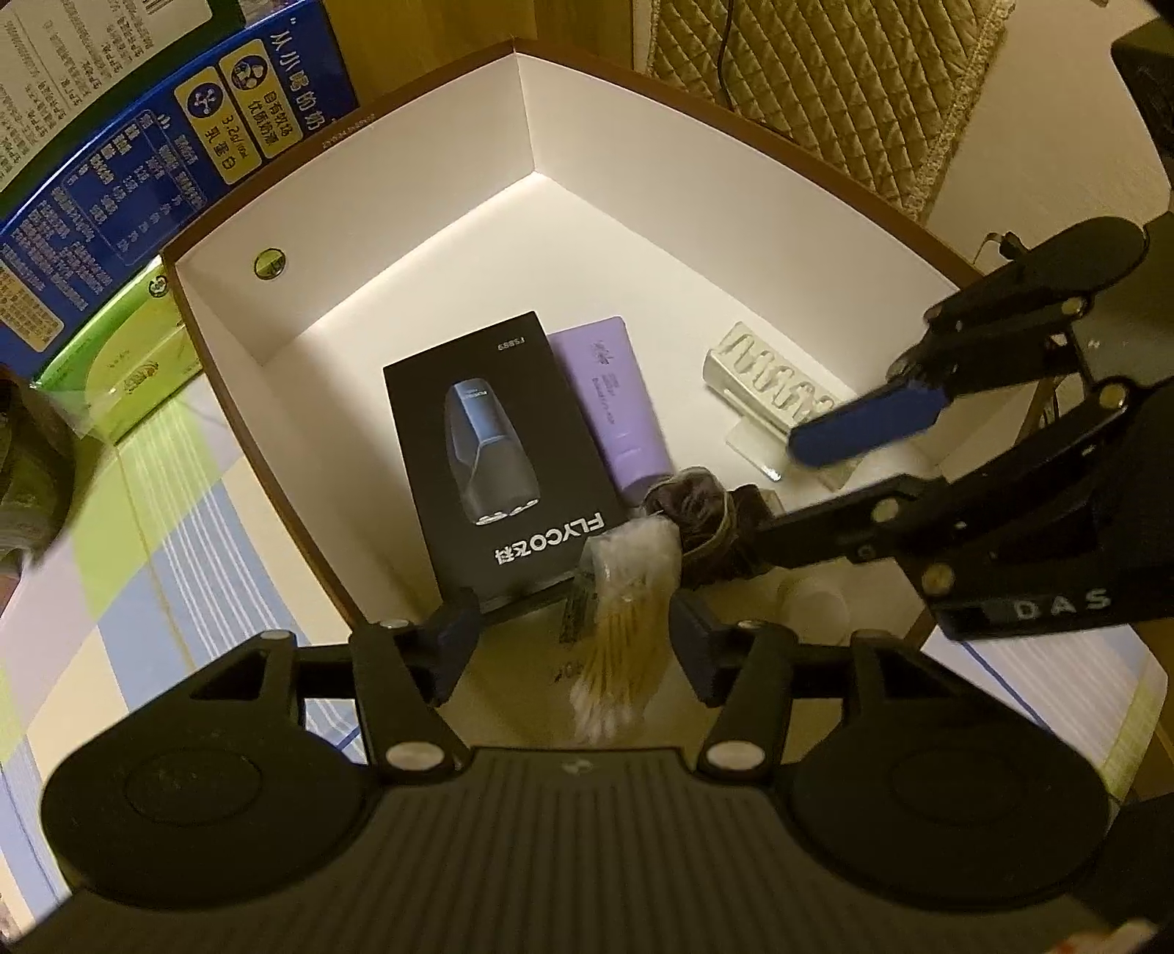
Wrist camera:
| depth to the green packet at x=132, y=356 | 261 millimeters |
| direct distance the green packet at x=132, y=356–the black product box at x=507, y=475 | 272 millimeters |
| width across the black product box at x=507, y=475 | 78 millimeters |
